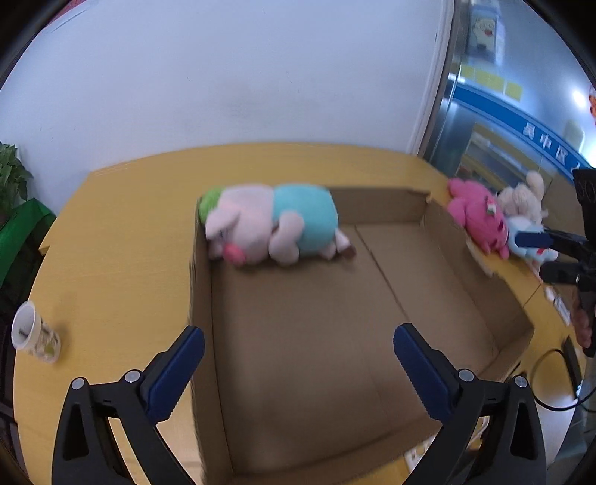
If you stretched a string from pixel <285, 108> straight to the cardboard box seen at <201, 306>, how long would it be in centimeters? Round it. Just the number.
70
Along the viewing direction, how far away is the pink plush seen at <477, 220> in centimeters? Round it. Just the number.
44
Check whether pixel <324, 62> lies at a greater depth than the tabletop seen at <111, 261>.
yes
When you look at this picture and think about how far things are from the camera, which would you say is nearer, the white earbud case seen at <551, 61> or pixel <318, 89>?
no white earbud case visible
